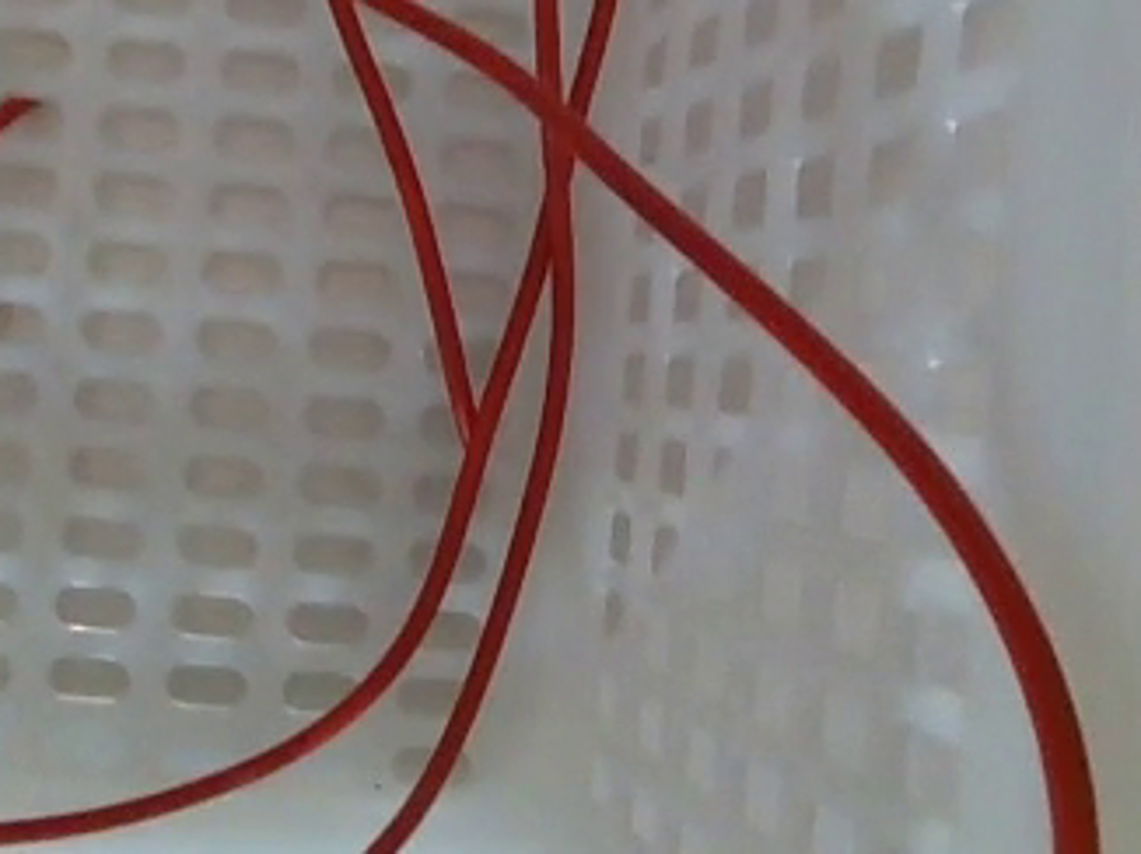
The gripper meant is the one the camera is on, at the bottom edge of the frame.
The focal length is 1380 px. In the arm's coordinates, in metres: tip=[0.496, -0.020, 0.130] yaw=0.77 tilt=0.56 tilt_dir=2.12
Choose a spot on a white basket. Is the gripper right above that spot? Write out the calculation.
White basket: pixel (1079, 36)
Where the gripper would land: (493, 623)
Error right in the image: about 0.039 m
Error up in the image: about 0.056 m
Image right, in the arm's axes = (cos(yaw), sin(yaw)) = (cos(0.77), sin(0.77)) = (0.718, 0.696)
Image up, in the arm's axes = (-sin(yaw), cos(yaw)) = (-0.696, 0.718)
Move = error right * image right + error up * image up = 0.039 * (0.718, 0.696) + 0.056 * (-0.696, 0.718) = (-0.011, 0.067) m
Goal = tip + move = (0.496, -0.020) + (-0.011, 0.067) = (0.485, 0.047) m
Length of the move = sqrt((-0.011)^2 + 0.067^2) = 0.068 m
Lined up (within 0.02 m)? 0.068 >= 0.02, so no
